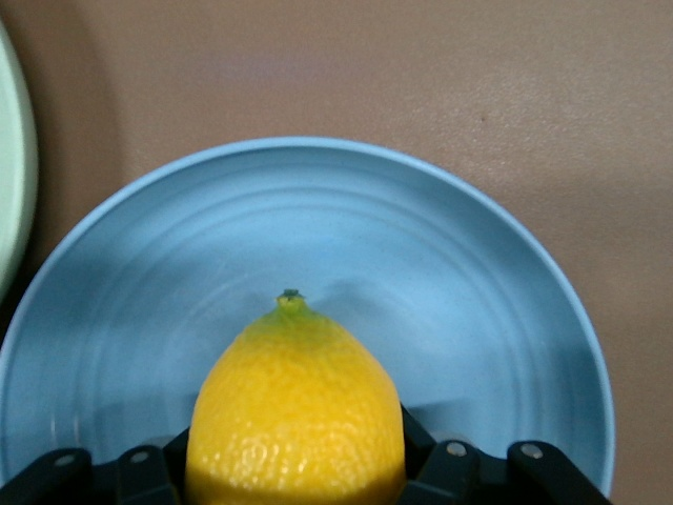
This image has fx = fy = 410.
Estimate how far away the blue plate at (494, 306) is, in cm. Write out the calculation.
Physical span ~ 17.4 cm
Edge pixels: (18, 309), (587, 318)
Span in pixels = sqrt((587 - 18)**2 + (318 - 309)**2) = 569 px
Depth = focal length * physical span / span in pixels = 410 * 17.4 / 569 = 12.5 cm
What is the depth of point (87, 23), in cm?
14.2
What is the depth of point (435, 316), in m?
0.142
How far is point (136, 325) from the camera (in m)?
0.142
